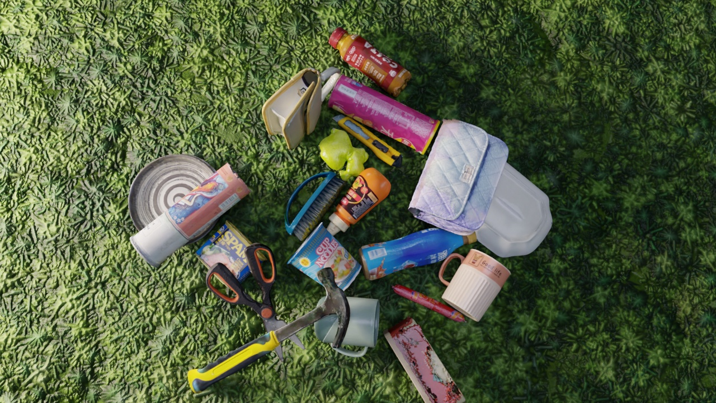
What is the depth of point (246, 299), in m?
0.903
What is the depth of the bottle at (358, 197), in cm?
96.6
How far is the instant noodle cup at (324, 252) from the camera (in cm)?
93.1
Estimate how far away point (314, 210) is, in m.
0.935
